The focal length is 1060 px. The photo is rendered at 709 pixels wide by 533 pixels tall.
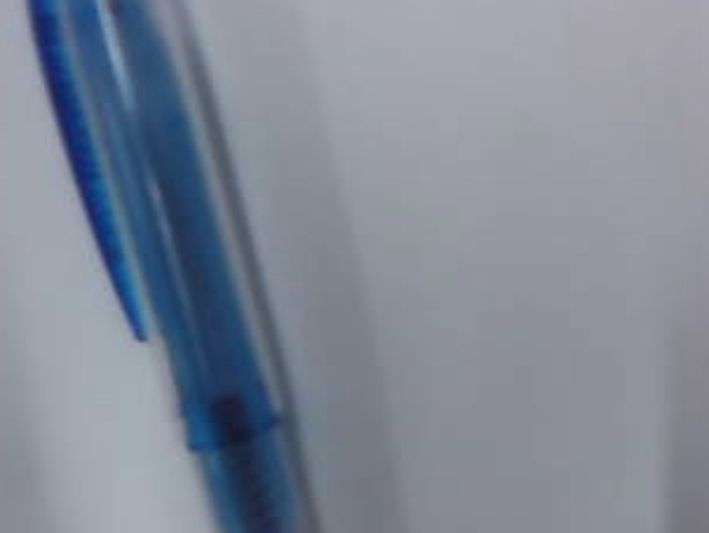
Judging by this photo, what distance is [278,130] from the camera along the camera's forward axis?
0.13 m

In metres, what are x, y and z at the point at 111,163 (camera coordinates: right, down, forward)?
(-0.028, -0.012, 0.126)

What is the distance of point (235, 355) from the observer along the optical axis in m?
0.13

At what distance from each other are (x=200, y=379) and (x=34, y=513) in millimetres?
31

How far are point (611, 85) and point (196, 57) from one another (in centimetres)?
4.9

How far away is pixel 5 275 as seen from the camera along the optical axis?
5.37 inches

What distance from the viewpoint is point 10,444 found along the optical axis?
0.455 ft

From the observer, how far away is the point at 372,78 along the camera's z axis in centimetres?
12.9

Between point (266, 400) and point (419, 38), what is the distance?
47 mm

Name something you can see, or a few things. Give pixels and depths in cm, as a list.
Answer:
- pen (184, 374): 13.0 cm

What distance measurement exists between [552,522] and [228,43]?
0.07 metres

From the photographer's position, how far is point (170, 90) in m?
0.13

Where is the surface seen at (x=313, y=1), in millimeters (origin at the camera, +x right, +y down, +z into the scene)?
(-5, -31, 129)

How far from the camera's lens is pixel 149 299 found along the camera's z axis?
129 millimetres

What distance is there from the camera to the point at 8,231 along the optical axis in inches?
5.34
